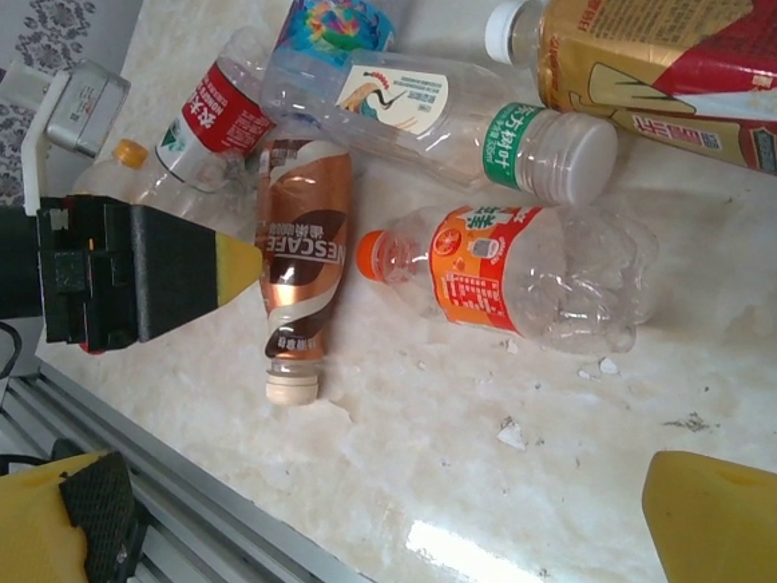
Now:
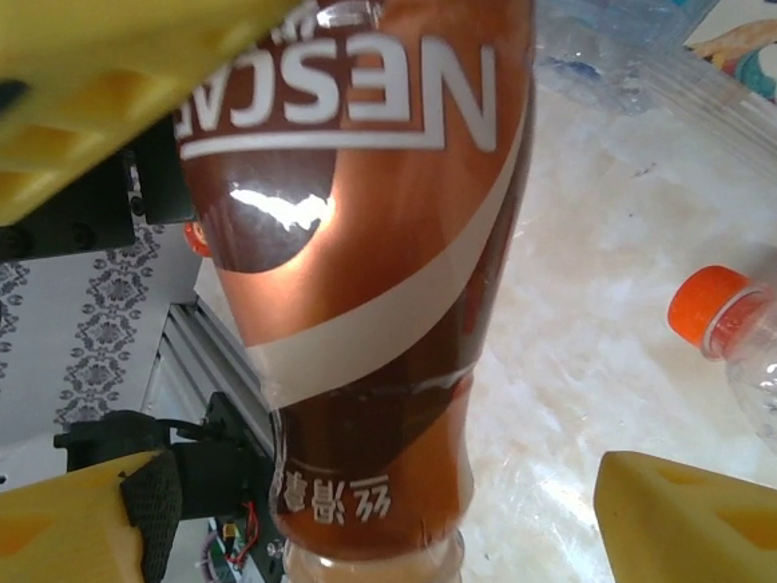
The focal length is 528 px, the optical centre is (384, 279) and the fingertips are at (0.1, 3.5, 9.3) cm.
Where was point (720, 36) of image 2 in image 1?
[349, 96]
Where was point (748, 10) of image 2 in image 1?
[358, 80]
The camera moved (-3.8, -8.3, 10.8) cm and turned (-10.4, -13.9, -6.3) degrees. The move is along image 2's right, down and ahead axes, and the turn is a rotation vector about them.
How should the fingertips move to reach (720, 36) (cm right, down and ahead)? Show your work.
Match in image 1: (349, 96)
Lens distortion: small
Without the rotation = (349, 96) rotated by (10.4, 13.9, 6.3) degrees = (509, -21)
Parallax in x = 509 - 720 = -211 px
Pixels from centre = 509 - 384 = 125 px
Depth = (focal length * move right - pixels from centre * move ahead) / parallax = (528 * (-3.8) - 125 * 10.8) / (-211) = (-2006.4 - 1350) / (-211) = -3356.4 / (-211) = 15.9 cm
Right of the camera ≈ 10.3 cm
Down from the camera ≈ -7.4 cm
Offset = (right, down, depth) - fingertips = (10.3, -7.4, 15.9) - (0.1, 3.5, 9.3) = (10.2, -10.9, 6.6) cm
Would closing now pinch that exact spot? no
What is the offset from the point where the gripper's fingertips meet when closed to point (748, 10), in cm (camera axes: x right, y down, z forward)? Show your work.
Match in image 1: (358, 80)
Lens distortion: small
Without the rotation = (358, 80) rotated by (10.4, 13.9, 6.3) degrees = (522, -40)
Parallax in x = 522 - 748 = -226 px
Pixels from centre = 522 - 384 = 138 px
Depth = (focal length * move right - pixels from centre * move ahead) / parallax = (528 * (-3.8) - 138 * 10.8) / (-226) = (-2006.4 - 1490.4) / (-226) = -3496.8 / (-226) = 15.5 cm
Right of the camera ≈ 10.8 cm
Down from the camera ≈ -8.0 cm
Offset = (right, down, depth) - fingertips = (10.8, -8.0, 15.5) - (0.1, 3.5, 9.3) = (10.7, -11.5, 6.2) cm
Would closing now pinch that exact spot? no
